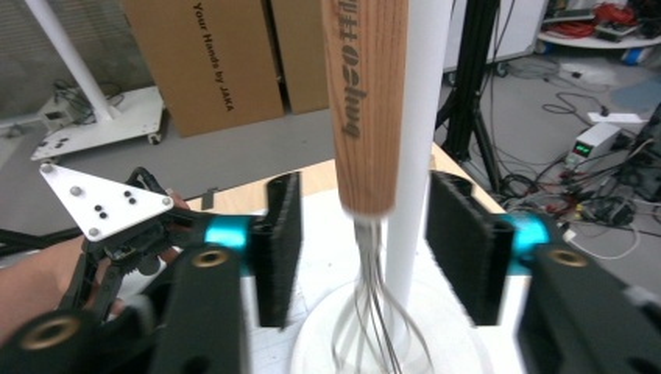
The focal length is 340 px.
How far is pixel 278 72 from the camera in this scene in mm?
2142

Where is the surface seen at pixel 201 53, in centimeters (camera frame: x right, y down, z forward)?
(-68.5, -71.0, 180.3)

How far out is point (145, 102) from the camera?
7.546 ft

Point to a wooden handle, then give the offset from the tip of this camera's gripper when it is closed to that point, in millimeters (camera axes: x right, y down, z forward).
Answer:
(367, 100), offset (3, -34, -5)

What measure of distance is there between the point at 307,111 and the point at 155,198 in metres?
1.98

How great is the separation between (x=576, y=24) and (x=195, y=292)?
326.1 centimetres

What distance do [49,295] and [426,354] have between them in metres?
0.39

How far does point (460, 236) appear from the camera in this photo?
3.60 inches

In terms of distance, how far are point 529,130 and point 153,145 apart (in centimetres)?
219.8

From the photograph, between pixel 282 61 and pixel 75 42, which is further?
pixel 75 42

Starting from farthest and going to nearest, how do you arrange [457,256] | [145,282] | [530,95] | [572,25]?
1. [572,25]
2. [530,95]
3. [145,282]
4. [457,256]

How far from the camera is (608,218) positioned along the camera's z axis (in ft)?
4.27

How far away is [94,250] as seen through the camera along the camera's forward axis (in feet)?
0.91

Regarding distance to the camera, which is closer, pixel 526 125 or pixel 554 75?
pixel 526 125

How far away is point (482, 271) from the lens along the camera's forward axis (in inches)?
3.21

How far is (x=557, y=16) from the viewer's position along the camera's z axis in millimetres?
2503

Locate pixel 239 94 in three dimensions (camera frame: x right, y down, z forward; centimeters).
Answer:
(-54.0, -54.9, 201.4)

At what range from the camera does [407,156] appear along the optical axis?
16.3 centimetres
